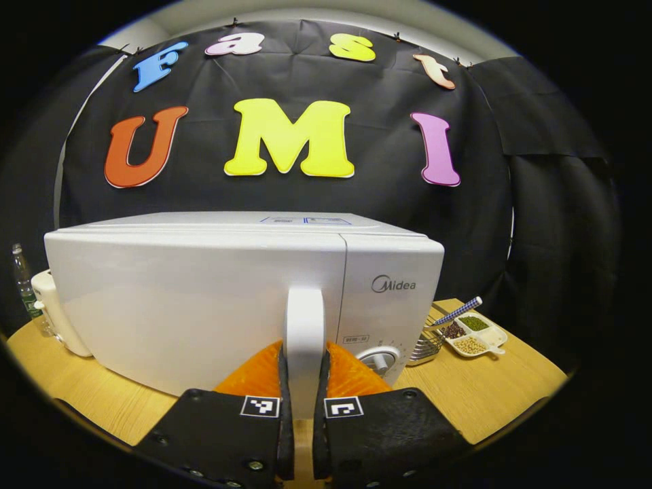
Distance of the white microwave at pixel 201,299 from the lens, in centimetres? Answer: About 11.1 cm.
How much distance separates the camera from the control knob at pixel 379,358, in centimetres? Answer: About 13.5 cm.
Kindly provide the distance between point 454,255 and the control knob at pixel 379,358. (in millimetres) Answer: About 614 mm.
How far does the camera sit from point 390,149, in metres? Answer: About 0.560 m.
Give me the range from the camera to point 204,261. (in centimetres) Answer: About 10.6 cm.
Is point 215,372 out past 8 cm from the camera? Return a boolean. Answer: True
